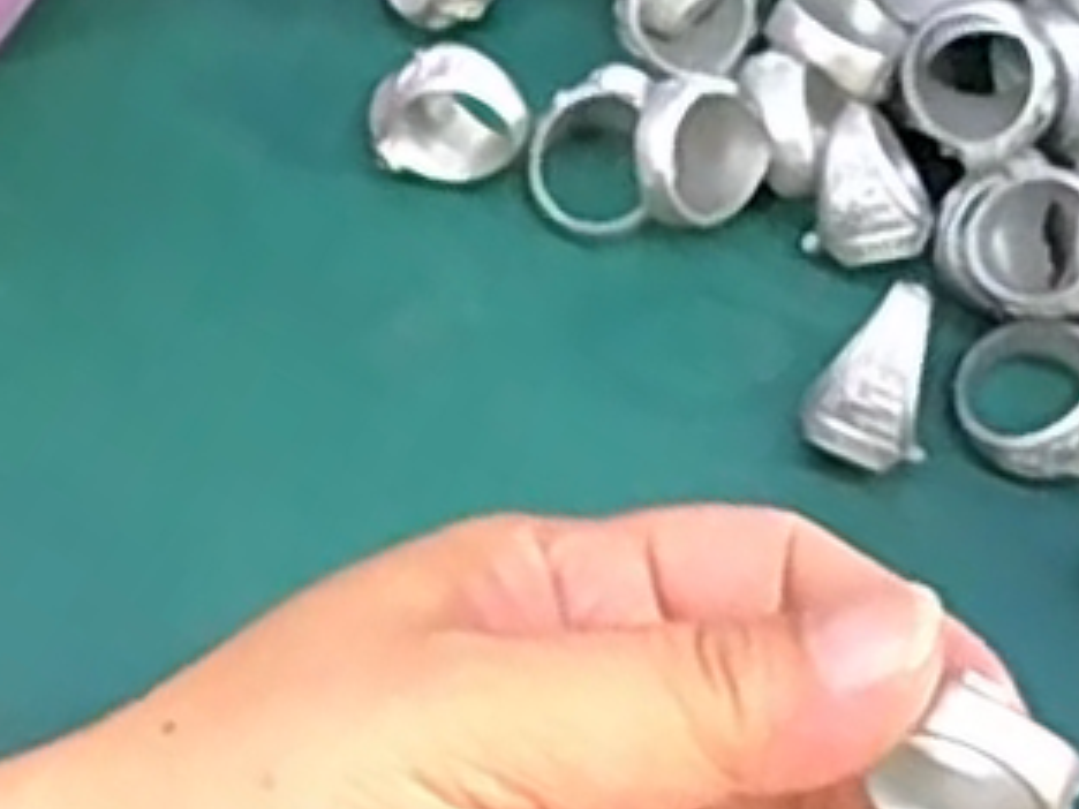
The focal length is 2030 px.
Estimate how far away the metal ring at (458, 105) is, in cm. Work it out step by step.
Edge pixels: (367, 114), (531, 114)
Real size ≈ 2.9 cm
Apparent size = 531 − 367 = 164 px
Depth = focal length × real size ÷ apparent size = 2030 × 2.9 ÷ 164 = 35.9 cm
